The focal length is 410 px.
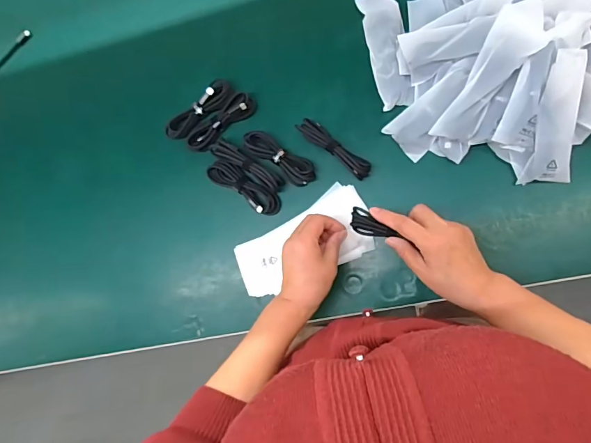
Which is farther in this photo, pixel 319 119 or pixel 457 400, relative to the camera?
pixel 319 119

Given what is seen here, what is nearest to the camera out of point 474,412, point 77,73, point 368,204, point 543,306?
point 474,412

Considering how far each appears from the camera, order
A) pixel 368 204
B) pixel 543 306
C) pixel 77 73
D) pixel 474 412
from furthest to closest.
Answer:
pixel 77 73, pixel 368 204, pixel 543 306, pixel 474 412

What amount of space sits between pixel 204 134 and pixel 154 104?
0.466 feet

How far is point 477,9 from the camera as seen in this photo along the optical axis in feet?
1.504

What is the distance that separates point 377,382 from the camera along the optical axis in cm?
22.5

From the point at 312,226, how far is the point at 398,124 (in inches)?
6.73

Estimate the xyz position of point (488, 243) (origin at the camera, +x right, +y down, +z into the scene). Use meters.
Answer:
(0.244, 0.028, 0.494)

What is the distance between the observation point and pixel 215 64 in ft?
2.111

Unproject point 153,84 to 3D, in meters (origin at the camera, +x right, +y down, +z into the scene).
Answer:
(-0.225, -0.219, 0.667)

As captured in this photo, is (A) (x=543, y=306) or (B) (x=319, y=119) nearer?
(A) (x=543, y=306)

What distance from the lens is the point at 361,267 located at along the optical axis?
0.535 m

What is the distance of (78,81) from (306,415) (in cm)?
62.9

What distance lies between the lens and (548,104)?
0.421 meters

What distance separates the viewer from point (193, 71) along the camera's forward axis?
652 millimetres

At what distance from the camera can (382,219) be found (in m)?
0.460

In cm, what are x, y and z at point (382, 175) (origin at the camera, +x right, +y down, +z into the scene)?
(11.7, -6.1, 53.7)

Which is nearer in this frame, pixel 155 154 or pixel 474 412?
pixel 474 412

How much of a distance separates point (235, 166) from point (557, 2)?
1.402 ft

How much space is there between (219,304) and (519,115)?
1.493ft

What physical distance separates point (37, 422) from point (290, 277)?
2047 millimetres

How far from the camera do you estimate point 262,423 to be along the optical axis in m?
0.223

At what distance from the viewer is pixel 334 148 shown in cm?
53.1
